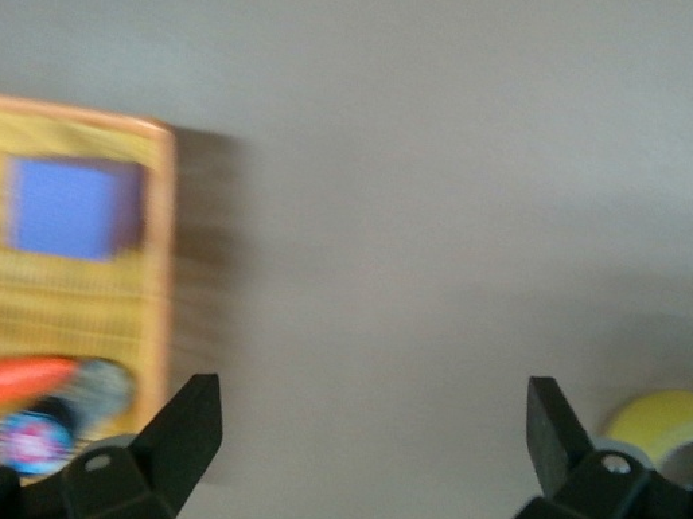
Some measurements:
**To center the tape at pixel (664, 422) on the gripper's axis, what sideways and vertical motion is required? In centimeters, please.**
right by 20.8 and down by 12.2

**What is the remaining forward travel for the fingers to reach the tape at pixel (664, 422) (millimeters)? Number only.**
224

